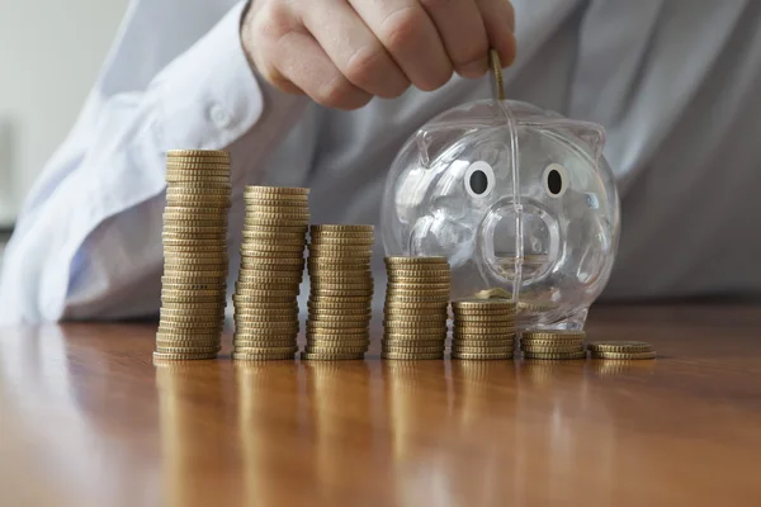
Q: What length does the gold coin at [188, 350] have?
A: From one end to the other, the gold coin at [188, 350] is roughly 1.0 inches.
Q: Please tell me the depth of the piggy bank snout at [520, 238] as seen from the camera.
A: The z-distance from the camera to the piggy bank snout at [520, 238] is 27.7 inches.
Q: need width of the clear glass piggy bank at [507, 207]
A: The breadth of the clear glass piggy bank at [507, 207] is about 3.7 inches.
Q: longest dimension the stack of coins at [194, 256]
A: The span of the stack of coins at [194, 256] along its longest direction is 3.0 inches.
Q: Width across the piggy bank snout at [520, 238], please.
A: The width of the piggy bank snout at [520, 238] is 1.2 inches.
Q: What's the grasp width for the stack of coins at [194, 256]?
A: The width across the stack of coins at [194, 256] works out to 0.9 inches.
